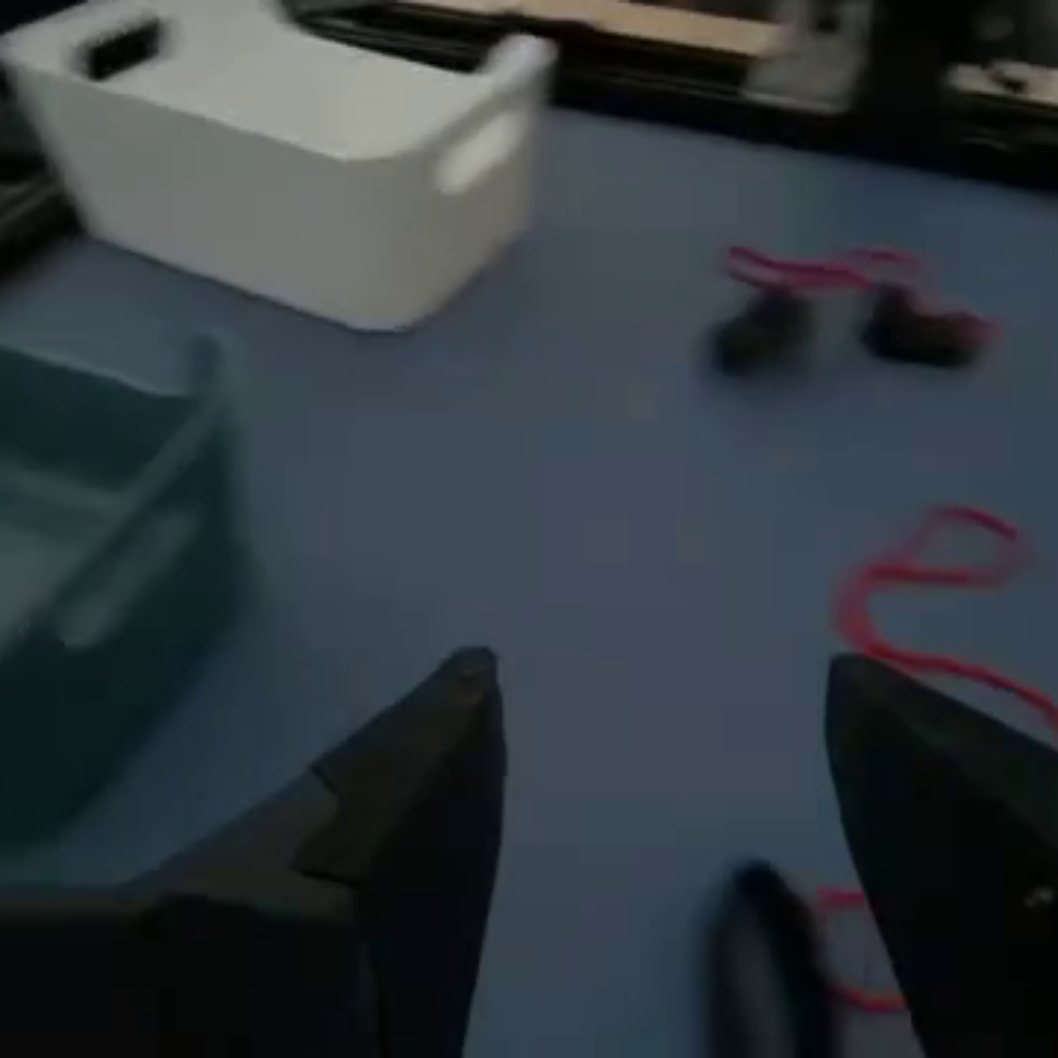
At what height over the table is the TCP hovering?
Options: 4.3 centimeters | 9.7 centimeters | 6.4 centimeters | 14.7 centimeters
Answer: 14.7 centimeters
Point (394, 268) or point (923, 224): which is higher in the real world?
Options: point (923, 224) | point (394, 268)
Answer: point (394, 268)
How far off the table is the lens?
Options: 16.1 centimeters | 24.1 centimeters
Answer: 24.1 centimeters
